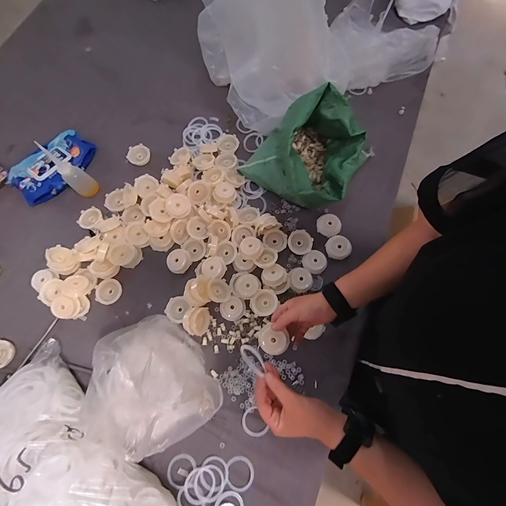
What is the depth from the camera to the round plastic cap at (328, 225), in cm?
59.0
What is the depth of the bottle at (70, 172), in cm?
56.8
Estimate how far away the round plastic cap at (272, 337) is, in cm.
45.6
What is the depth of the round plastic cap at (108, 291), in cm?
56.0
